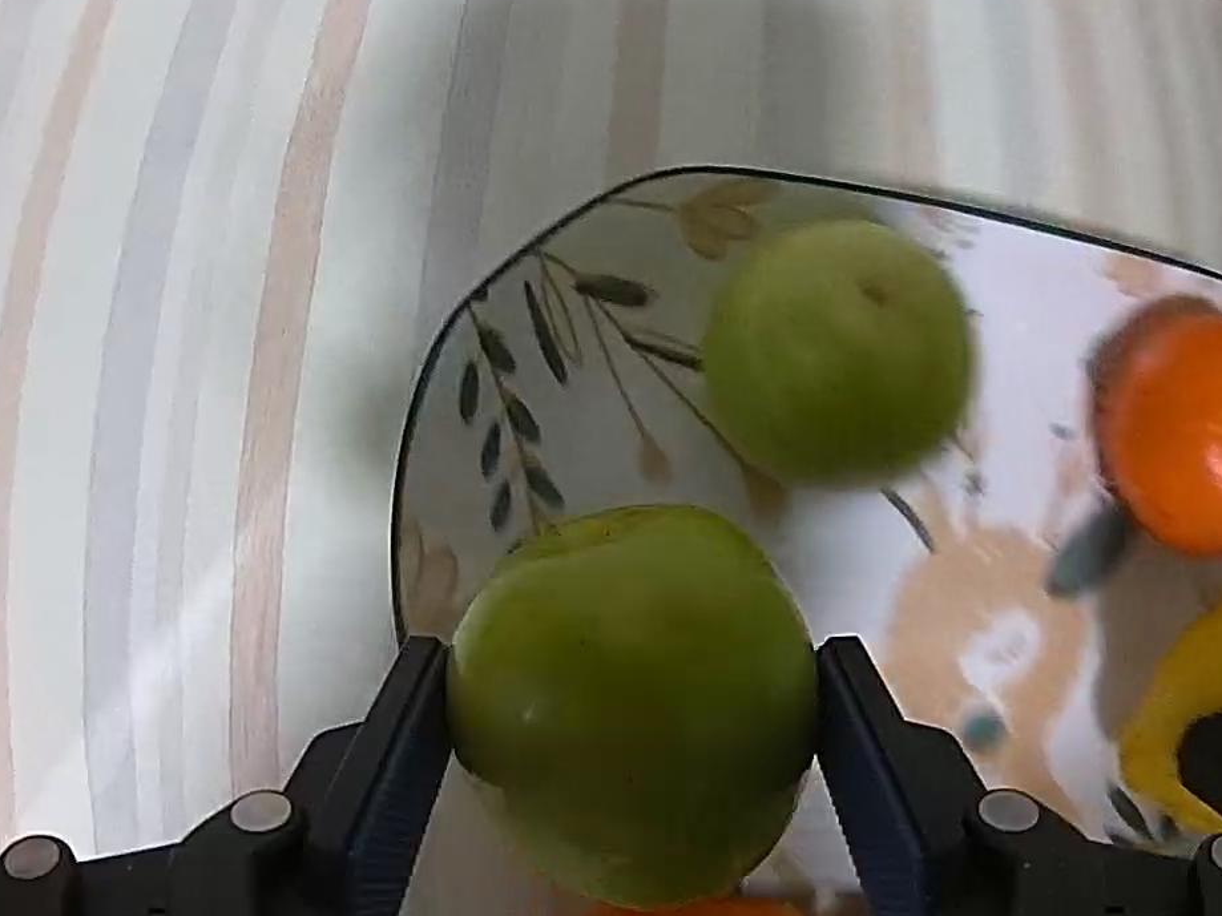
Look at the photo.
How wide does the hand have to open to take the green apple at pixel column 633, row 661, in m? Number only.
0.050
